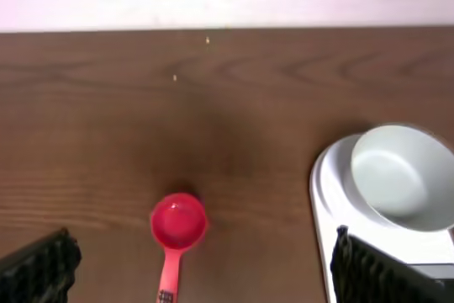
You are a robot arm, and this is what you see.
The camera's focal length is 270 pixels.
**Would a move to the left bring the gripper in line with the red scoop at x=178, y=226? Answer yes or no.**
yes

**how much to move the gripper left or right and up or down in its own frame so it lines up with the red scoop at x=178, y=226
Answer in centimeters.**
3.4 to the left, then 15.5 down

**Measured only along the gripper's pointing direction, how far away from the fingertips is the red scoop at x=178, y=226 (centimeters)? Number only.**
18.7

